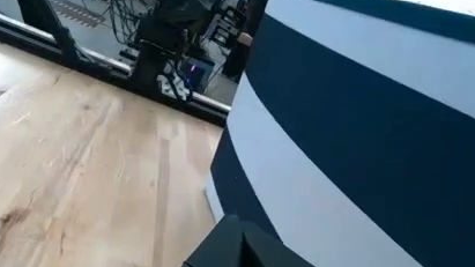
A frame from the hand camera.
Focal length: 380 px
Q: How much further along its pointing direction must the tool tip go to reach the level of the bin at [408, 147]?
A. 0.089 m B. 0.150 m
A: A.
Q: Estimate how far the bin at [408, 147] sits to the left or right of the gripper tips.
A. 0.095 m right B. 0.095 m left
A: A.
